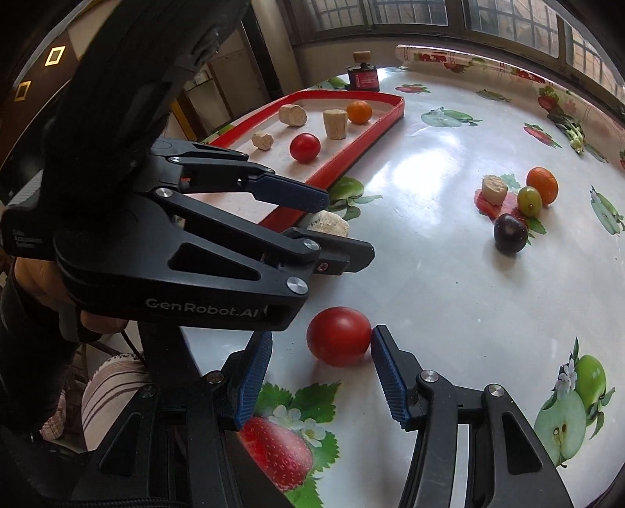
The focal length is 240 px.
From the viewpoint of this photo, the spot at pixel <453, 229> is 15.7 cm away.
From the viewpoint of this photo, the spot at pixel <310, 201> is 15.2 cm away.
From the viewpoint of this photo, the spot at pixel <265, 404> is 11.2 cm away.
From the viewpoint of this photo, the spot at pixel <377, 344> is 10.6 cm away.
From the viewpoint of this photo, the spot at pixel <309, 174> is 22.7 cm away.
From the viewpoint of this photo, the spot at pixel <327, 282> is 15.7 cm away.
